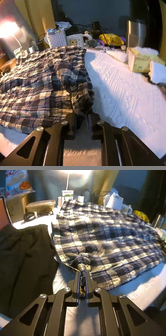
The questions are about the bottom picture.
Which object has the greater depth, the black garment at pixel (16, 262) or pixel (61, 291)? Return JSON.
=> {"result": "black garment at pixel (16, 262)"}
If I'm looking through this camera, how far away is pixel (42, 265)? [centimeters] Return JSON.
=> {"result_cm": 13.5}
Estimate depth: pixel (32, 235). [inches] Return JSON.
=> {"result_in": 7.0}
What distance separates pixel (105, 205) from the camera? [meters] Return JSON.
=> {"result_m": 0.459}
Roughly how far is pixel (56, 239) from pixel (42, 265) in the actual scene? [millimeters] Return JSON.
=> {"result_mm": 82}
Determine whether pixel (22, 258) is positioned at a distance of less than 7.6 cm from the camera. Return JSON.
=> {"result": false}
